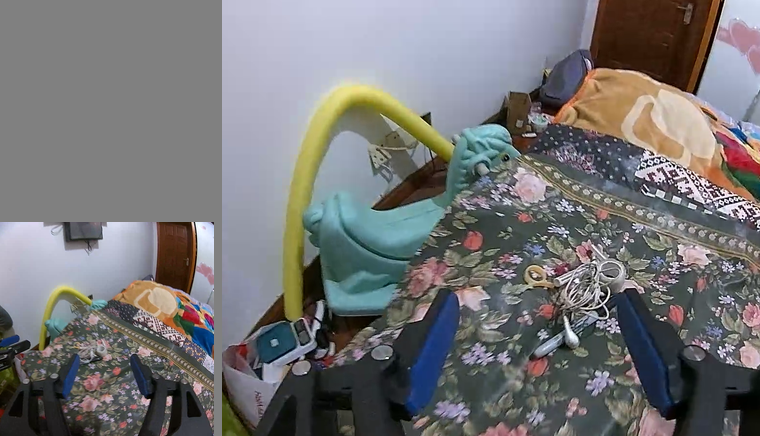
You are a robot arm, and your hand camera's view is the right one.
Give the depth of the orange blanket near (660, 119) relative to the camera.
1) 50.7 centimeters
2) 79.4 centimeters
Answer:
1)
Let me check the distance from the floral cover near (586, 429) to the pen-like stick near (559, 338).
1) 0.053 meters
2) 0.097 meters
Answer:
2)
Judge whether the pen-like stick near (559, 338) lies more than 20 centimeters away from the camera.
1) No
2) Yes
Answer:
2)
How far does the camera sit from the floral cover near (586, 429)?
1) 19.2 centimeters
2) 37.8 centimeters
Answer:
1)
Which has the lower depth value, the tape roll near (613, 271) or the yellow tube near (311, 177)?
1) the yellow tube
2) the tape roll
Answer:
2)
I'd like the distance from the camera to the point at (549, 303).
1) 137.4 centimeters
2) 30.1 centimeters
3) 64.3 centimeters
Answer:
2)
